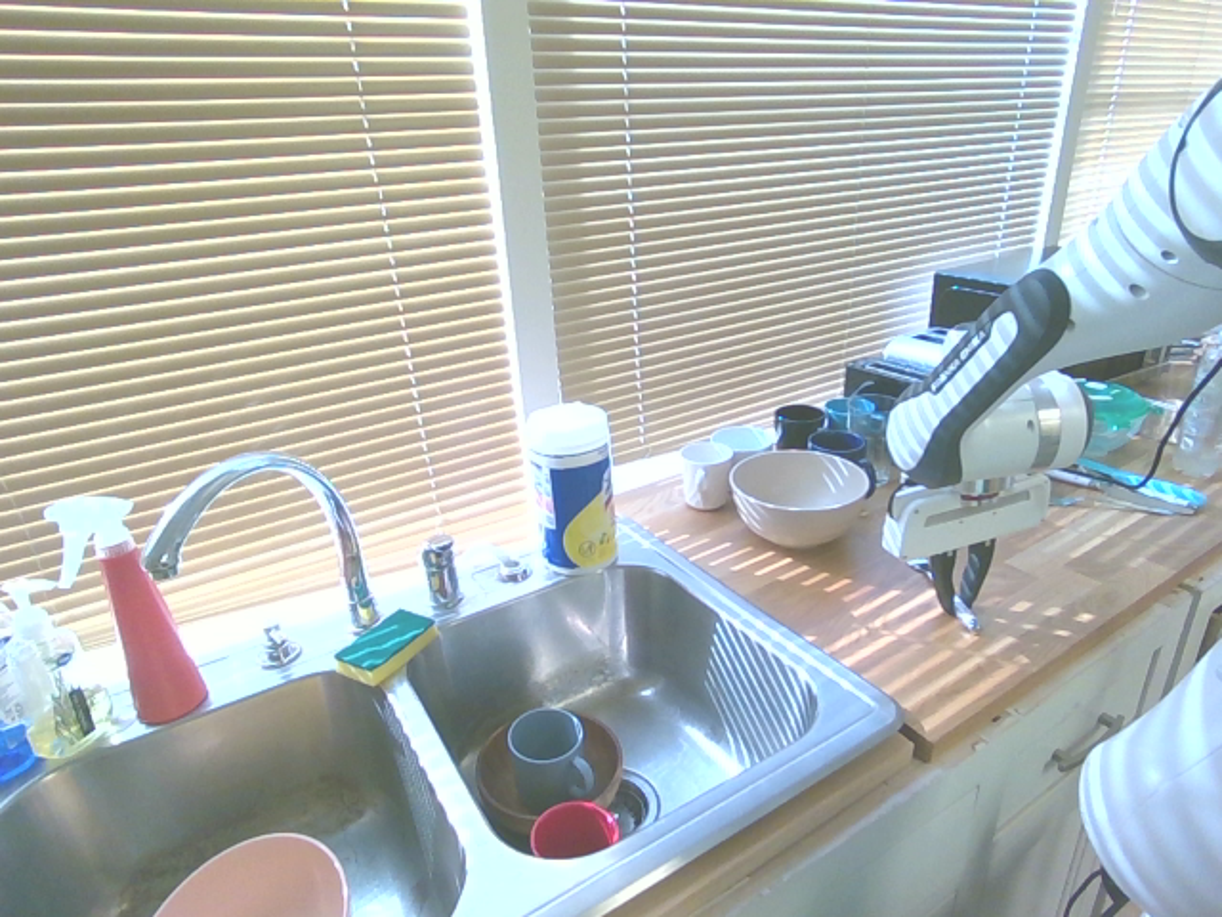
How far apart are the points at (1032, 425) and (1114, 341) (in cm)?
15.9
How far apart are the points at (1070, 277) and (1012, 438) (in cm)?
18.4
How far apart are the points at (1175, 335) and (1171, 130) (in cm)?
13.4
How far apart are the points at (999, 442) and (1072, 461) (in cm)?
8.2
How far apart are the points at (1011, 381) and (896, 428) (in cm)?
13.6
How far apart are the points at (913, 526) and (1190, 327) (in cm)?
35.8
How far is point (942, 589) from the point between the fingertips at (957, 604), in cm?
4.6
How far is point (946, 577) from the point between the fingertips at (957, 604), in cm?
6.1
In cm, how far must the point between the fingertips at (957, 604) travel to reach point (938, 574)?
6.4
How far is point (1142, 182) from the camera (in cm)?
46.2
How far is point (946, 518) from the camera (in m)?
0.825
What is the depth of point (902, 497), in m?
0.811
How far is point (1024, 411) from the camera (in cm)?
66.6
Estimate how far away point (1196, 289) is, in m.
0.465
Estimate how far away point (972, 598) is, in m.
0.898
